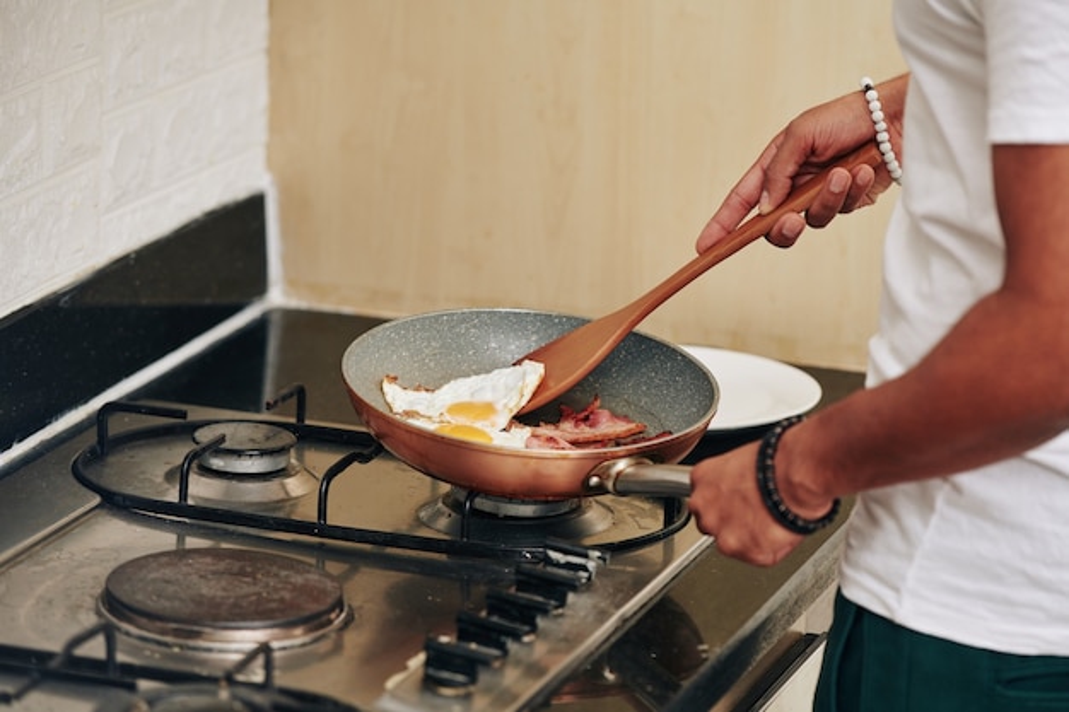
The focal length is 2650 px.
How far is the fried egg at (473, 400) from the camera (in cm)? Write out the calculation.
Edge pixels: (381, 381), (524, 404)
Real span ≈ 10.3 cm
Span in pixels = √((524 - 381)² + (404 - 381)²) = 145 px
Depth = focal length · real span / span in pixels = 2650 · 10.3 / 145 = 188.2 cm
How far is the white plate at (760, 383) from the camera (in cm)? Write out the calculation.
Edge pixels: (682, 346), (820, 400)
Real span ≈ 11.8 cm
Span in pixels = √((820 - 682)² + (400 - 346)²) = 148 px
Depth = focal length · real span / span in pixels = 2650 · 11.8 / 148 = 211.3 cm
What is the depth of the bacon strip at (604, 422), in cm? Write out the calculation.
Edge pixels: (526, 442), (667, 434)
Real span ≈ 10.0 cm
Span in pixels = √((667 - 526)² + (442 - 434)²) = 141 px
Depth = focal length · real span / span in pixels = 2650 · 10.0 / 141 = 187.9 cm
